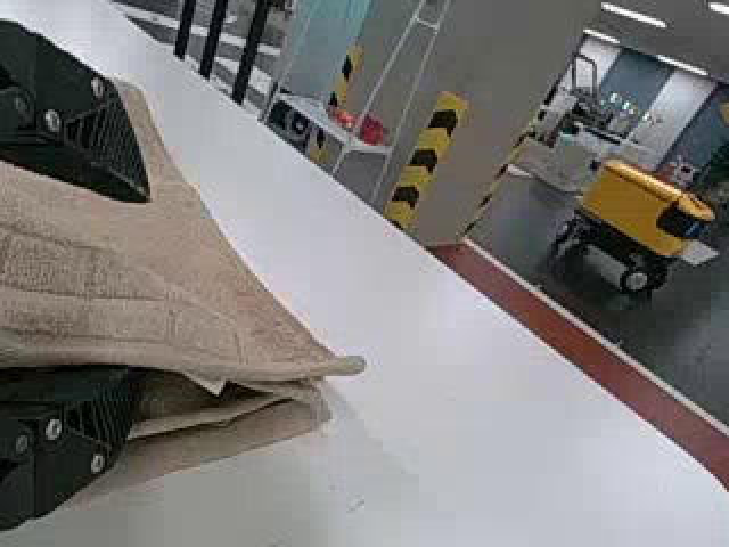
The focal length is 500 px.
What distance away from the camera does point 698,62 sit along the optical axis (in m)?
8.32

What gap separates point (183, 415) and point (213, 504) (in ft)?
0.13

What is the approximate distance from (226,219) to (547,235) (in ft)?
13.39

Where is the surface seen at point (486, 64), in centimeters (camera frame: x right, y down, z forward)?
(51.6, -89.2, 214.8)

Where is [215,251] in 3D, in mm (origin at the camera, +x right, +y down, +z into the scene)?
(-96, -14, 311)

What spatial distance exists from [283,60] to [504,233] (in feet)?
6.42

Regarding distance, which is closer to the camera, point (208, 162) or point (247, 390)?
point (247, 390)

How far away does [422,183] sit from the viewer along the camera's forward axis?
92.88 inches

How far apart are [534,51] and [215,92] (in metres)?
2.06

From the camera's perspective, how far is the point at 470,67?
2127 mm

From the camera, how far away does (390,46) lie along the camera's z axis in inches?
92.85

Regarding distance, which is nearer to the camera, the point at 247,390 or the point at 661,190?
the point at 247,390

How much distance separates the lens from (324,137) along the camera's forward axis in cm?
266.8

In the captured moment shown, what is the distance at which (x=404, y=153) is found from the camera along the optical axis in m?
2.37

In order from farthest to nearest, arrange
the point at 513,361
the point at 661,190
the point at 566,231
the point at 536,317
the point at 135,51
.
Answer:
the point at 566,231
the point at 661,190
the point at 536,317
the point at 135,51
the point at 513,361

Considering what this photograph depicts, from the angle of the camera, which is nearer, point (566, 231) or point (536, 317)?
point (536, 317)

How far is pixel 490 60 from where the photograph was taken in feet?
7.05

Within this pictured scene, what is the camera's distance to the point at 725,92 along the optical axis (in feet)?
27.65

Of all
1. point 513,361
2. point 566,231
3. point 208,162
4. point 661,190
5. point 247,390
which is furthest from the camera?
point 566,231

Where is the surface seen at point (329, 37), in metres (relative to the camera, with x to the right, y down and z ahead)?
(-0.187, -1.227, 2.552)

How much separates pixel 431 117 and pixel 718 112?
340.36 inches

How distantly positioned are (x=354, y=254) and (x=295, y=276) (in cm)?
8.4

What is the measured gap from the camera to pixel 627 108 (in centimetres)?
842.4
